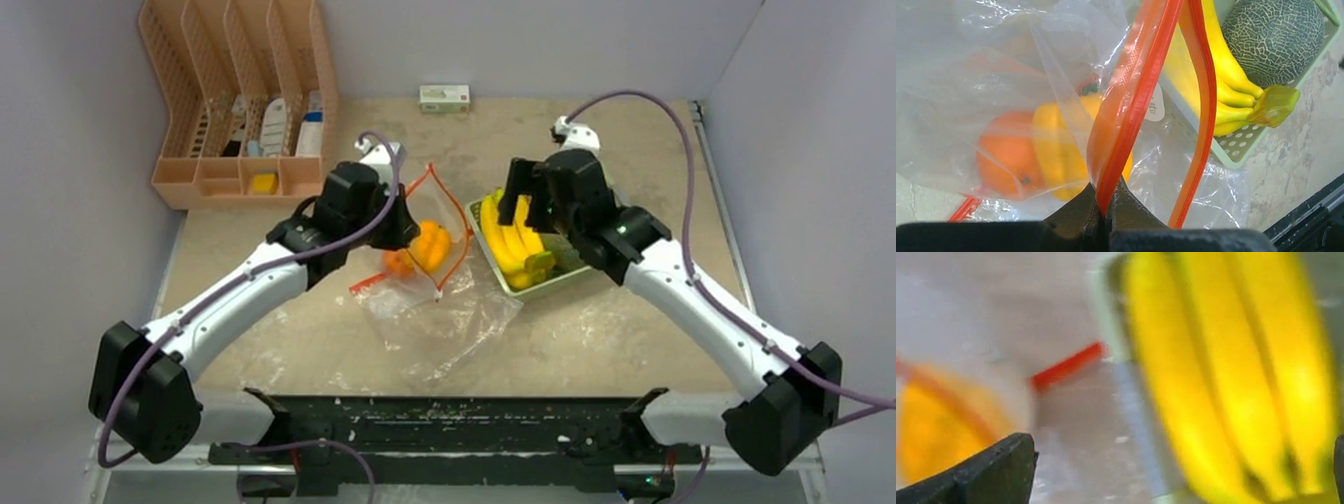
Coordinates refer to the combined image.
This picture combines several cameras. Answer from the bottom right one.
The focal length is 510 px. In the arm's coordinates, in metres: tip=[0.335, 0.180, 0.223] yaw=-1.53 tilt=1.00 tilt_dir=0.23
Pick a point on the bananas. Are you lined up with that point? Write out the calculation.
Bananas: at (1224, 346)
Spot straight below the gripper: (1251, 439)
Error right in the picture ≈ -0.013 m
Error up in the picture ≈ 0.049 m
Picture right, in the arm's axes = (cos(yaw), sin(yaw)) = (cos(-1.53), sin(-1.53)) = (0.041, -0.999)
Picture up, in the arm's axes = (-sin(yaw), cos(yaw)) = (0.999, 0.041)
Move = error right × picture right + error up × picture up = -0.013 × (0.041, -0.999) + 0.049 × (0.999, 0.041) = (0.048, 0.015) m
Target = tip + move = (0.335, 0.180) + (0.048, 0.015) = (0.383, 0.195) m
Distance to move = √(0.048² + 0.015²) = 0.050 m
Lined up (within 0.02 m)? 0.050 ≥ 0.02, so no
